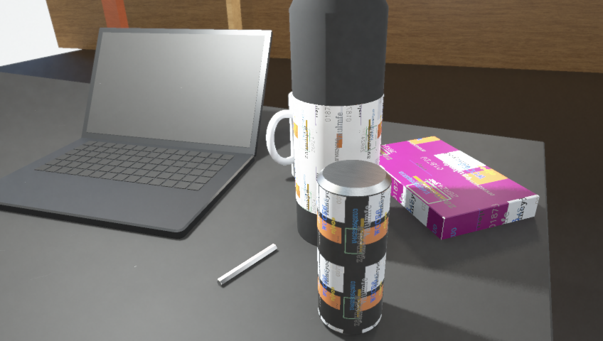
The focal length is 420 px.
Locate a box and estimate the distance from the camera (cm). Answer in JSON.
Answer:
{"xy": [452, 188], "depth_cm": 49.5}

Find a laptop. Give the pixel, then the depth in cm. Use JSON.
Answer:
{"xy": [154, 132], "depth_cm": 68.6}

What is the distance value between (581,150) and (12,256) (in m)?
2.370

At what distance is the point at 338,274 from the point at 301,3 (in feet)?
0.730

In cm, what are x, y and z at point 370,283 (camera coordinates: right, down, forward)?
(5.1, 8.4, 31.6)

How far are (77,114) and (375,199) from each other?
0.797 metres

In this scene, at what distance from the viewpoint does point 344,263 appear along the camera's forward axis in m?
0.306

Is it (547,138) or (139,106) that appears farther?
(547,138)

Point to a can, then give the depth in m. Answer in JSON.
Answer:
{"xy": [352, 244], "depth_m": 0.297}

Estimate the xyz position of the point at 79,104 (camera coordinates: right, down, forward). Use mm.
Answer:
(-489, -145, 938)

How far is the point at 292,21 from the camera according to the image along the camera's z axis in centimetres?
36.9

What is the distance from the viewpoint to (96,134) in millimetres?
715

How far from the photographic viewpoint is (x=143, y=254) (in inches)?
17.45

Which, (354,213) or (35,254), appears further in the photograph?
(35,254)

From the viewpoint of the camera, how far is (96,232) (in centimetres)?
48.2

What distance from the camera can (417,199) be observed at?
1.578 feet

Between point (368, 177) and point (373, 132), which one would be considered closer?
point (368, 177)

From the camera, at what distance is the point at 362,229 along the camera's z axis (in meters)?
0.292

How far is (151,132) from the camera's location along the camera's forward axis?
68.8 centimetres

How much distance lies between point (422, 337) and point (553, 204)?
1588 mm
